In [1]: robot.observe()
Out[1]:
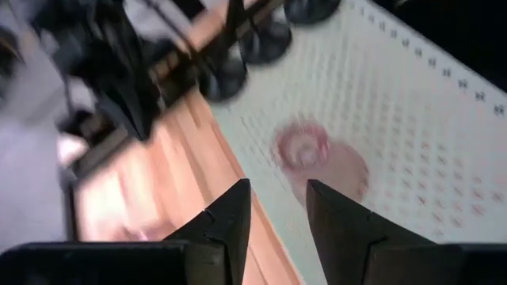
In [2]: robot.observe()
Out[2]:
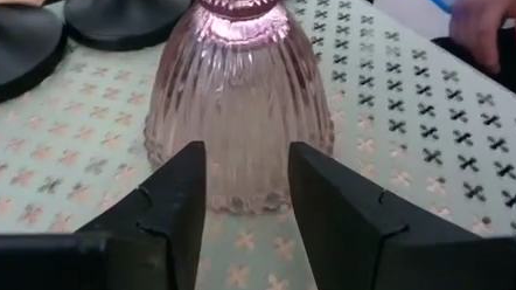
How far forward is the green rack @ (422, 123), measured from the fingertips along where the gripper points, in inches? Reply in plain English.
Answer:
For the fingertips to be even with the green rack @ (422, 123), the arm must advance 1.3 in.
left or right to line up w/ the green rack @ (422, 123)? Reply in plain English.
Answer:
From the hand's current position, the green rack @ (422, 123) is to the right.
